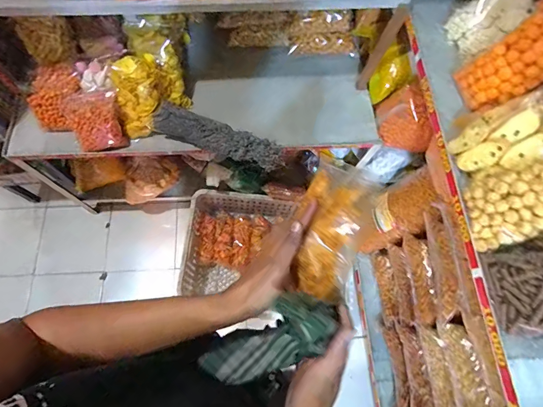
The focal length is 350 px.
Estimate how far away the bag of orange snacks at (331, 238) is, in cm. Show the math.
Endpoints: (356, 168), (303, 292)
Real size ≈ 17.2 cm
Size in the image = √((356 − 303)² + (292 − 168)²) = 135 px
Distance from the camera = focal length × real size ÷ size in the image = 350 × 17.2 ÷ 135 = 44.6 cm
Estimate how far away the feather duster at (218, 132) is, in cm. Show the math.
Endpoints: (152, 116), (285, 164)
Real size ≈ 39.3 cm
Size in the image = √((285 − 152)² + (164 − 116)²) = 141 px
Distance from the camera = focal length × real size ÷ size in the image = 350 × 39.3 ÷ 141 = 97.6 cm
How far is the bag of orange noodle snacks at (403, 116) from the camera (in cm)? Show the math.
Endpoints: (414, 79), (415, 153)
Real size ≈ 20.4 cm
Size in the image = √((415 − 414)² + (153 − 79)²) = 74 px
Distance from the camera = focal length × real size ÷ size in the image = 350 × 20.4 ÷ 74 = 96.5 cm
